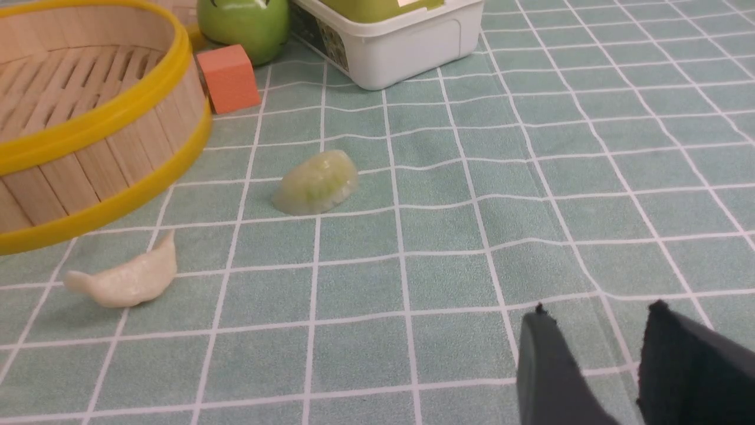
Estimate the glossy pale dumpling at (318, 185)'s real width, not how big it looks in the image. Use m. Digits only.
0.032
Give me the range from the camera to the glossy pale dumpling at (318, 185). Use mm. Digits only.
319
